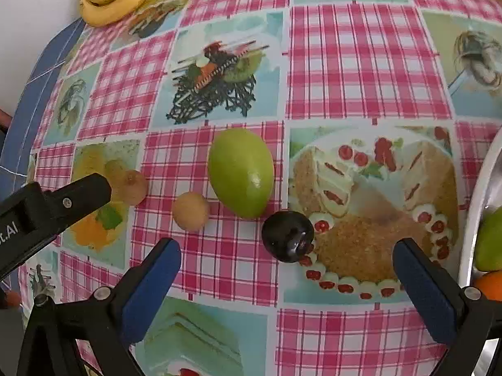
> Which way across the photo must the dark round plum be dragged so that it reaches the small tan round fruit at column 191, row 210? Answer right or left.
left
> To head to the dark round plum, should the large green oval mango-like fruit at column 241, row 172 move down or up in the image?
down
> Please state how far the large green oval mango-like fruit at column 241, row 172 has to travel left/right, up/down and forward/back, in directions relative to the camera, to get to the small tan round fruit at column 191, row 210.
left 3.5 centimeters; down 2.4 centimeters; forward 1.3 centimeters
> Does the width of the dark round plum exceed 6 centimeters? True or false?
false
